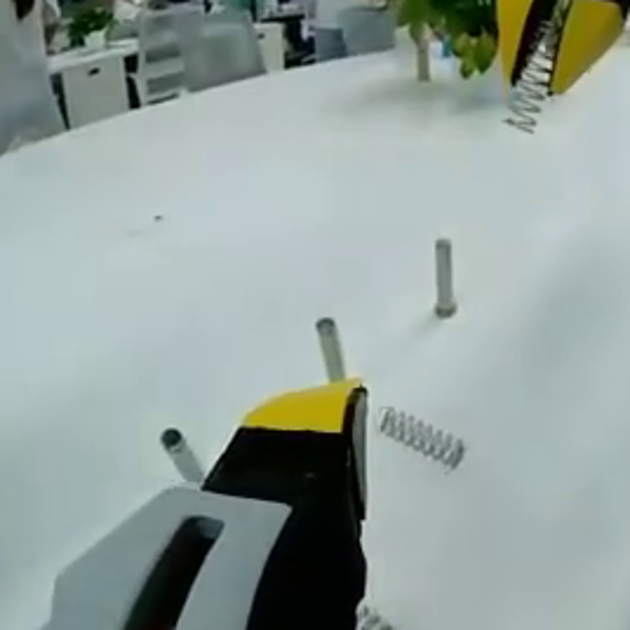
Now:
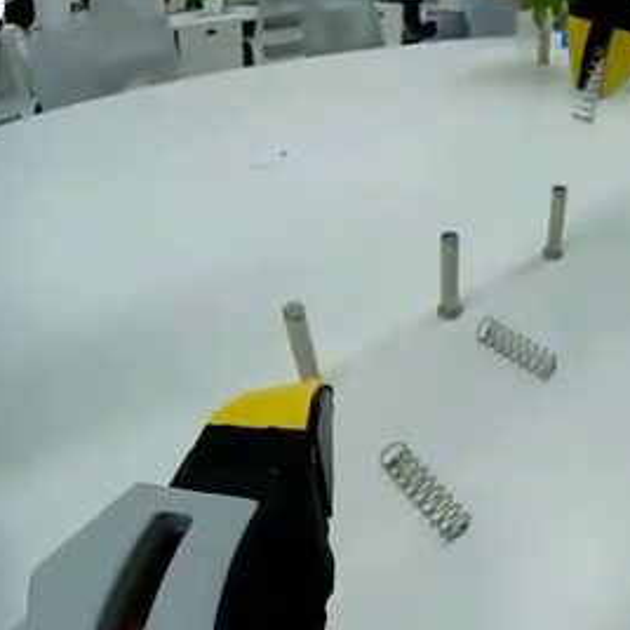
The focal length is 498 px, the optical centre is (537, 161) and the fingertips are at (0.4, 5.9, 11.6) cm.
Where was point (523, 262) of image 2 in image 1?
[419, 323]
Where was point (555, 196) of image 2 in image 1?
[439, 251]
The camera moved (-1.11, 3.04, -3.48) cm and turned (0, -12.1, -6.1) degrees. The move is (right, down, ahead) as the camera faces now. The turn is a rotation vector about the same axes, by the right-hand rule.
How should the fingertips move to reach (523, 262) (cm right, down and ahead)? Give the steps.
Match in image 1: (419, 323)
Lens distortion: too large to triangulate
Depth by eye ≈ 38.3 cm
Right of the camera = (x - centre x) * depth / focal length = (523 - 537) * 38.3 / 498 = -1.1 cm
Down from the camera = (y - centre y) * depth / focal length = (262 - 161) * 38.3 / 498 = 7.8 cm
From the fingertips = (right, down, depth) - fingertips = (-1.1, 7.8, 38.3) - (0.4, 5.9, 11.6) = (-1.5, 1.9, 26.7) cm
Would the fingertips close on that exact spot? no
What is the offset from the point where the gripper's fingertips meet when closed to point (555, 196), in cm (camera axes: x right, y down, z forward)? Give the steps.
Match in image 1: (439, 251)
Lens distortion: small
Corrected for the turn = (439, 251) rotated by (0, 12.1, 6.1) degrees = (536, 244)
Parallax in y = 244 - 196 = 48 px
Pixels from centre = 244 - 161 = 83 px
Depth = (focal length * move down - pixels from centre * move ahead) / parallax = (498 * 3.04 - 83 * (-3.48)) / 48 = (1513.92 - (-288.84)) / 48 = 1802.76 / 48 = 37.6 cm
Right of the camera = (x - centre x) * depth / focal length = (555 - 537) * 37.6 / 498 = 1.4 cm
Down from the camera = (y - centre y) * depth / focal length = (196 - 161) * 37.6 / 498 = 2.6 cm
From the fingertips = (right, down, depth) - fingertips = (1.4, 2.6, 37.6) - (0.4, 5.9, 11.6) = (1.0, -3.3, 26.0) cm
Would the fingertips close on that exact spot? no
